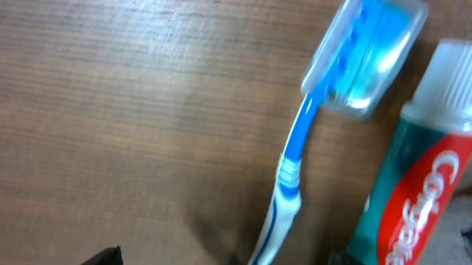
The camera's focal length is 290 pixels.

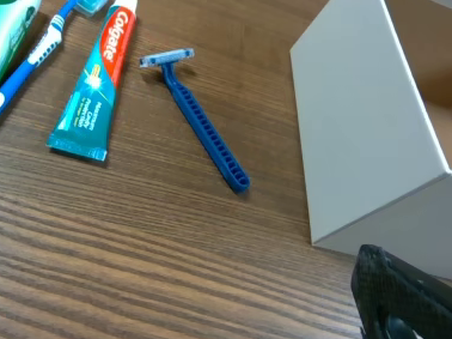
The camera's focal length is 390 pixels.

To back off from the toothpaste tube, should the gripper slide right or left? right
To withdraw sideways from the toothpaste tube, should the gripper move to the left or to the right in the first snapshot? left
